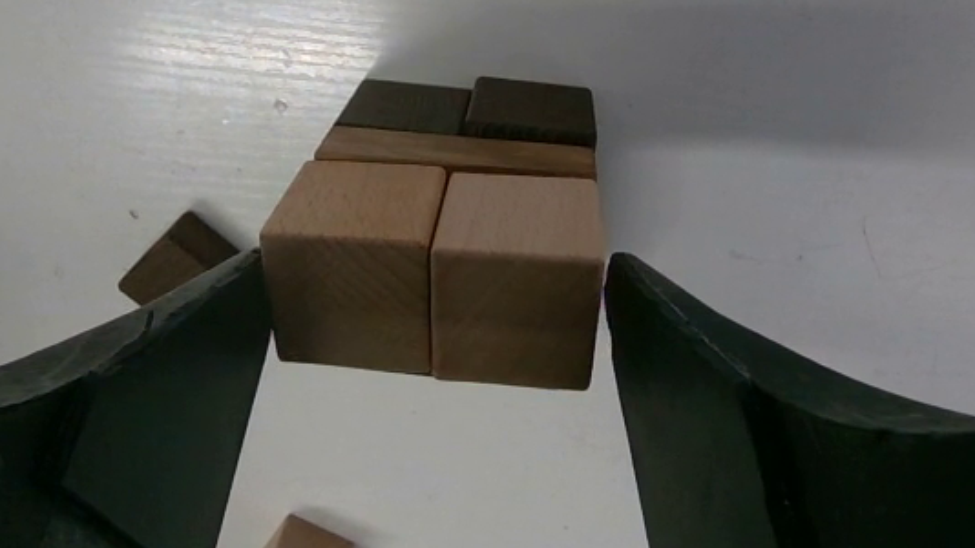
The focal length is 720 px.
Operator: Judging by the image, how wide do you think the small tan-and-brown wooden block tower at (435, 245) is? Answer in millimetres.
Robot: 60 mm.
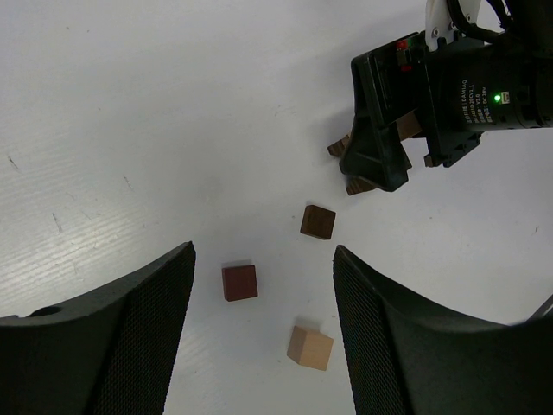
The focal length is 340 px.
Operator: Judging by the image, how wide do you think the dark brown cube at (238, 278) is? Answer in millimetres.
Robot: 31 mm.
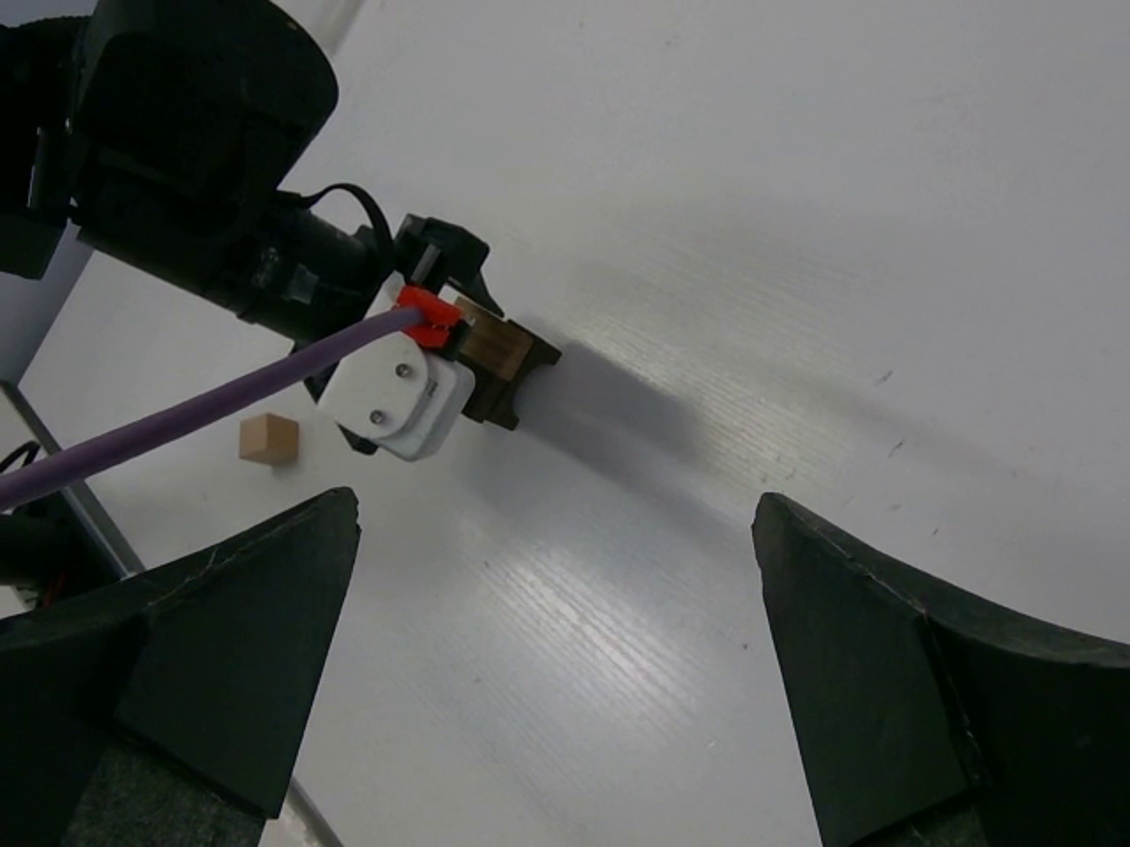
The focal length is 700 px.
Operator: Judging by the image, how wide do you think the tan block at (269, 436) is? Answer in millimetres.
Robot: 41 mm.
